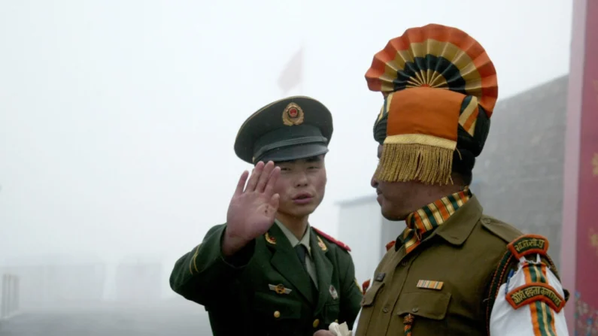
[request] Which is farther out, the tricolour patch at [535, 295] or the gold fringe tassel? Answer in a sentence.
[reply] From the camera's viewpoint, the farther of the tricolour patch at [535, 295] and the gold fringe tassel is the gold fringe tassel.
[request] Guess how far the cap visor is from the lens. Answer in a sentence.
[reply] From the lens, the cap visor is about 2.48 metres away.
[request] Less than 1 metre between the lens and the spot at [412, 71]?
[reply] No.
[request] Which is more close to camera, the spot at [465, 251] or the spot at [308, 252]? Answer in a sentence.
[reply] Weighing the spot at [465, 251] against the spot at [308, 252] for camera distance, the nearer is the spot at [465, 251].
[request] the depth at the spot at [581, 270]? Answer in a sentence.
[reply] The spot at [581, 270] sits 3.45 metres from the camera.
[request] What distance separates the spot at [308, 252] from the cap visor at [294, 152]? Answer in a sentence.
[reply] The direct distance between the spot at [308, 252] and the cap visor at [294, 152] works out to 0.28 metres.
